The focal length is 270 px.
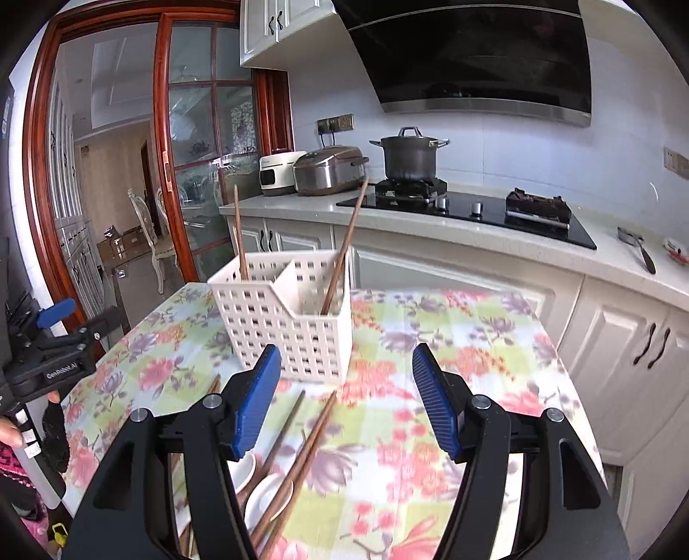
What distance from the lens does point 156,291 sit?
2328mm

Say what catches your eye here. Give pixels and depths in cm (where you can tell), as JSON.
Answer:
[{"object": "kitchen counter", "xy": [474, 233], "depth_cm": 54.8}, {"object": "grey pot", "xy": [409, 155], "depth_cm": 79.5}, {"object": "table", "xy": [474, 388]}, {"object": "white perforated utensil holder", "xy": [287, 315], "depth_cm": 27.2}]

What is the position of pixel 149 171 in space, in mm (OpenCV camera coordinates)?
(-3893, -2234, 3817)

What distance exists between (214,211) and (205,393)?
1.388 meters

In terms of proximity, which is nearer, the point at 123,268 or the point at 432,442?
the point at 432,442

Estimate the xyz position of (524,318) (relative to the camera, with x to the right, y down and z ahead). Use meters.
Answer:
(0.319, 0.061, 0.396)

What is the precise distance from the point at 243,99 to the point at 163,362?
1.640 metres

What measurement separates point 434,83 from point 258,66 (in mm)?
1066

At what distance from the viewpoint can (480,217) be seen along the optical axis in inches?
24.31

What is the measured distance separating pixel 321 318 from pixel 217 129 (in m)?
1.544

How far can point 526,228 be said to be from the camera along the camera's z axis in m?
0.545

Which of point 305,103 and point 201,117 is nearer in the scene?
point 201,117

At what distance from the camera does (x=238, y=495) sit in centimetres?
18.0

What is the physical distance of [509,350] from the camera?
1.104ft

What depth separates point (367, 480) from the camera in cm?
20.2

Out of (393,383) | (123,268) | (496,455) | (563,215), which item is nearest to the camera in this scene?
(496,455)

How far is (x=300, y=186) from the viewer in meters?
1.115

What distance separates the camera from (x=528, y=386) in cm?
27.0
